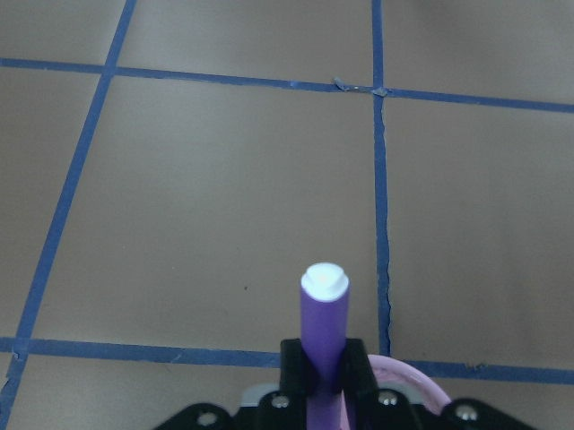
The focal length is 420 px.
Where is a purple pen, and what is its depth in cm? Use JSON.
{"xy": [324, 281], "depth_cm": 12.7}
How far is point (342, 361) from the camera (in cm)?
13.9
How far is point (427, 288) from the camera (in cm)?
30.6
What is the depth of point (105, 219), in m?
0.31
